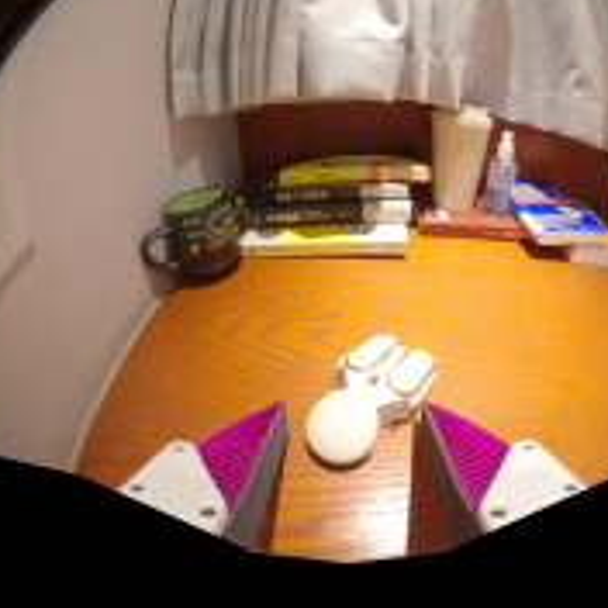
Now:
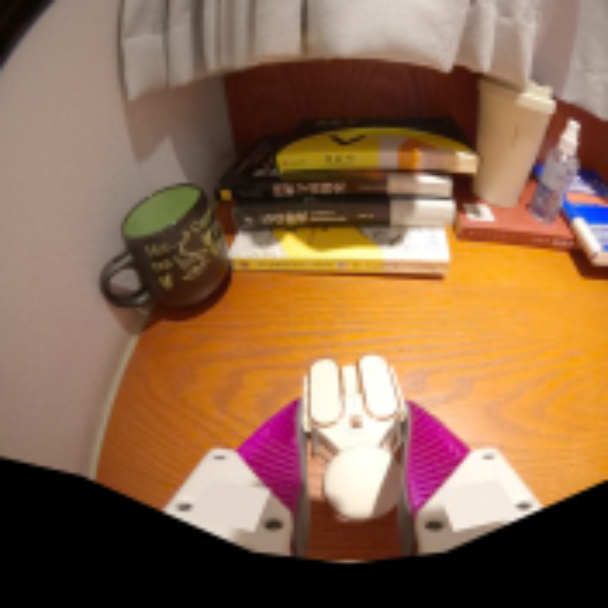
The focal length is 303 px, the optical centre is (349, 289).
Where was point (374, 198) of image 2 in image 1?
[351, 201]
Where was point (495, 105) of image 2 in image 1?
[442, 128]
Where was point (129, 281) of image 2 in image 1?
[160, 255]
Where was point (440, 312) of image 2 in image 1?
[401, 278]
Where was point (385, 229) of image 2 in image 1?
[359, 225]
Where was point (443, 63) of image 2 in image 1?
[386, 97]
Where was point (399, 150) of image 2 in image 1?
[369, 167]
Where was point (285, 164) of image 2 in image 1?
[284, 178]
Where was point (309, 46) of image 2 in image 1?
[303, 91]
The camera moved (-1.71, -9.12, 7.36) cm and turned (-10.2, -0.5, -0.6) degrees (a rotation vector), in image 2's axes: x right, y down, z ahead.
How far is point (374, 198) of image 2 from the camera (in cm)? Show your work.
Match in image 1: (351, 201)
Lens distortion: small
With the camera's turn undone = (351, 201) rotated by (10.2, 0.5, 0.6) degrees = (355, 139)
Disparity in y = 139 - 198 = -59 px
Pixels from centre = 139 - 289 = -150 px
Depth = (focal length * move down - pixels from centre * move ahead) / disparity = (303 * (-9.12) - (-150) * 7.36) / (-59) = (-2763.36 - (-1104)) / (-59) = -1659.36 / (-59) = 28.1 cm
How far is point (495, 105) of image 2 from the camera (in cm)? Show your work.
Match in image 1: (442, 128)
Lens distortion: too large to triangulate
Depth: about 24.2 cm
